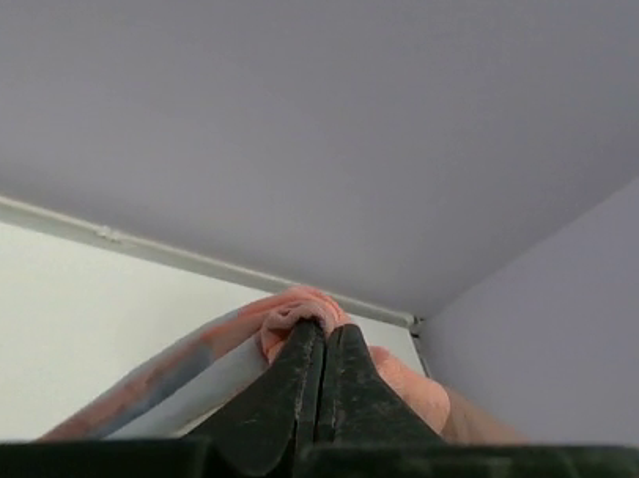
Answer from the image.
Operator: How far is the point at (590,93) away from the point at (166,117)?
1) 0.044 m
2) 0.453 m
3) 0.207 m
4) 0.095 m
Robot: 2) 0.453 m
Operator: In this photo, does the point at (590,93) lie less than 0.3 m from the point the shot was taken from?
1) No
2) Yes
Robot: 1) No
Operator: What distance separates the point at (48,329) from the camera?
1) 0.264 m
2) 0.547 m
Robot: 2) 0.547 m
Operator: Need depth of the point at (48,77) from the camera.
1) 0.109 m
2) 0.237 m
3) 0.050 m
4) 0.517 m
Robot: 4) 0.517 m
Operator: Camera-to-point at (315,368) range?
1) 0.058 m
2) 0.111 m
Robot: 2) 0.111 m
